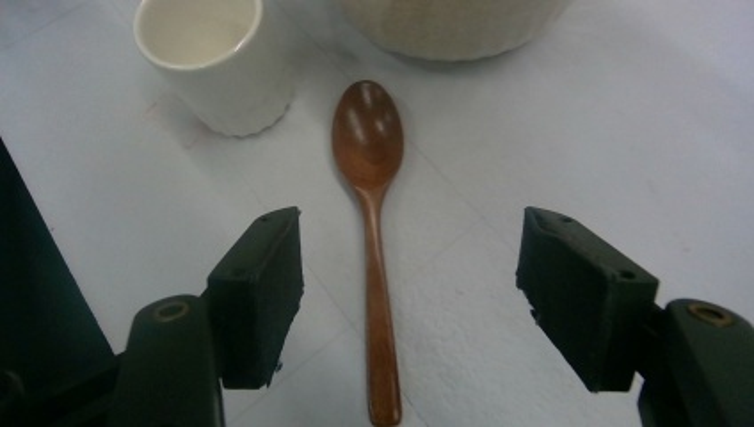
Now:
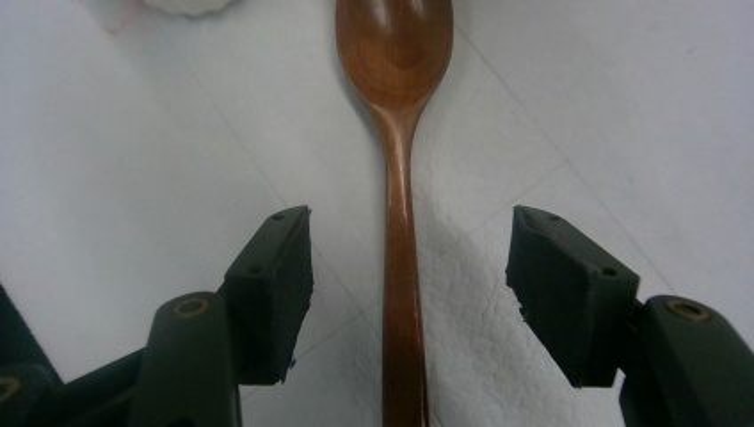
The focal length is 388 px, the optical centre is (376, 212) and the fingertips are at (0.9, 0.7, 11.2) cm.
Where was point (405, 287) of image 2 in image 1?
[380, 301]
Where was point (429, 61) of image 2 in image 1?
[390, 159]
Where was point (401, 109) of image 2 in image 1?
[373, 188]
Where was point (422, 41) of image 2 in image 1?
[385, 148]
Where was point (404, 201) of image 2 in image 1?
[377, 246]
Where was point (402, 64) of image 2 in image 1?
[374, 162]
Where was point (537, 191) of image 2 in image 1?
[465, 237]
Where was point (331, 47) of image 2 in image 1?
[329, 154]
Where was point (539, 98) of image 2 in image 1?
[462, 180]
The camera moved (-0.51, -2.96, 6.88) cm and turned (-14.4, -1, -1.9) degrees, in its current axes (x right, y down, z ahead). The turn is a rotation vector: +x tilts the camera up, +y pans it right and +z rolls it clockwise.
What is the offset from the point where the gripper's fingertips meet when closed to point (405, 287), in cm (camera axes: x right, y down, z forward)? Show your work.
Same point in image 1: (380, 301)
Lens distortion: small
Without the rotation = (380, 301) rotated by (14.4, 1, 1.9) degrees = (385, 202)
Parallax in y = 202 - 287 = -85 px
Pixels from centre = 202 - 212 = -10 px
Depth = (focal length * move down - pixels from centre * move ahead) / parallax = (388 * (-2.96) - (-10) * 6.88) / (-85) = (-1148.48 - (-68.8)) / (-85) = -1079.68 / (-85) = 12.7 cm
Right of the camera = (x - centre x) * depth / focal length = (405 - 376) * 12.7 / 388 = 0.9 cm
Down from the camera = (y - centre y) * depth / focal length = (287 - 212) * 12.7 / 388 = 2.5 cm
From the fingertips = (right, down, depth) - fingertips = (0.9, 2.5, 12.7) - (0.9, 0.7, 11.2) = (0.0, 1.8, 1.5) cm
Would the fingertips close on that exact spot? no
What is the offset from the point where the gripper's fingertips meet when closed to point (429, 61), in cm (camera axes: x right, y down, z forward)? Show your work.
Same point in image 1: (390, 159)
Lens distortion: small
Without the rotation = (390, 159) rotated by (14.4, 1, 1.9) degrees = (402, 54)
Parallax in x = 402 - 429 = -27 px
Pixels from centre = 402 - 376 = 26 px
Depth = (focal length * move right - pixels from centre * move ahead) / parallax = (388 * (-0.51) - 26 * 6.88) / (-27) = (-197.88 - 178.88) / (-27) = -376.76 / (-27) = 14.0 cm
Right of the camera = (x - centre x) * depth / focal length = (429 - 376) * 14.0 / 388 = 1.9 cm
Down from the camera = (y - centre y) * depth / focal length = (61 - 212) * 14.0 / 388 = -5.4 cm
From the fingertips = (right, down, depth) - fingertips = (1.9, -5.4, 14.0) - (0.9, 0.7, 11.2) = (1.0, -6.1, 2.8) cm
Would the fingertips close on that exact spot? no
